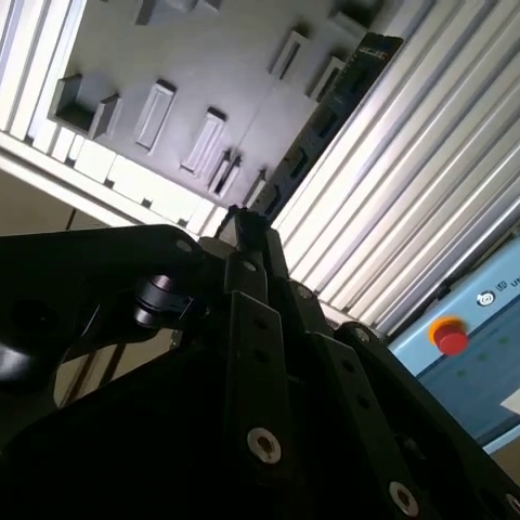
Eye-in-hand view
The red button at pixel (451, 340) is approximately 2.8 centimeters in width.
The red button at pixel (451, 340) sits 40.5 centimeters from the camera.
